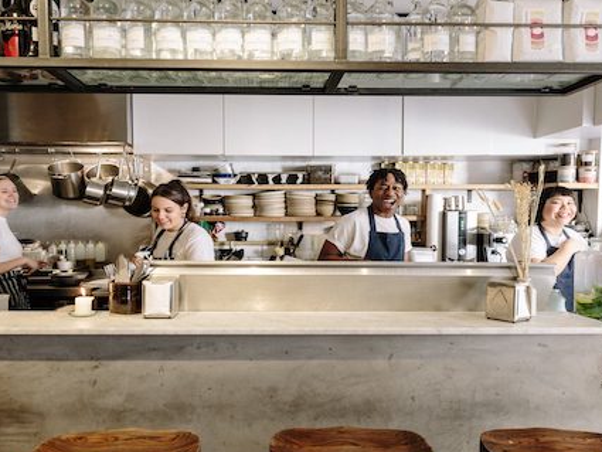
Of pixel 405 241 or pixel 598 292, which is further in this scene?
pixel 405 241

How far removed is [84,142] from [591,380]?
3.70 meters

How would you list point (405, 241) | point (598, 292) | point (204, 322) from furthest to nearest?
point (405, 241), point (598, 292), point (204, 322)

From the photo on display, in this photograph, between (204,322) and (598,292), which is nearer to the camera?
(204,322)

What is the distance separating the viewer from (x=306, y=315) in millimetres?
1988

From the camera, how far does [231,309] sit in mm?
2033

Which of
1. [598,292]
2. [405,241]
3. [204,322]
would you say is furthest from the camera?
[405,241]

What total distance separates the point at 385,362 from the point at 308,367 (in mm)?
267

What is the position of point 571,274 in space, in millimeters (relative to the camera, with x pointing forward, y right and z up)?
(2985, 1441, -259)

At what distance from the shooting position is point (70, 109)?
4.19m

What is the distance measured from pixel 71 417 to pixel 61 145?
9.78 ft

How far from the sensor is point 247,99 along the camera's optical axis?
432cm

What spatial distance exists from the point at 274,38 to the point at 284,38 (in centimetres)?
5

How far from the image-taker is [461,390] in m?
1.90

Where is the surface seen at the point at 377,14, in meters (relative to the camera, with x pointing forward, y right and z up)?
(2.11, 0.29, 0.79)

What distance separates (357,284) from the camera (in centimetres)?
206

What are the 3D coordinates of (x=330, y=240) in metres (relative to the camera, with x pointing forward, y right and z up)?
(3.18, 0.17, -0.08)

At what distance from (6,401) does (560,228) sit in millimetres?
2803

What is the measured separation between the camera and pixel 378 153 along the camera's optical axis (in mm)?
4458

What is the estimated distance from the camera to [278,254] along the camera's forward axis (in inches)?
178

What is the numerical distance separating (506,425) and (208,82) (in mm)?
1674

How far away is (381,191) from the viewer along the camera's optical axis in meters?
3.12
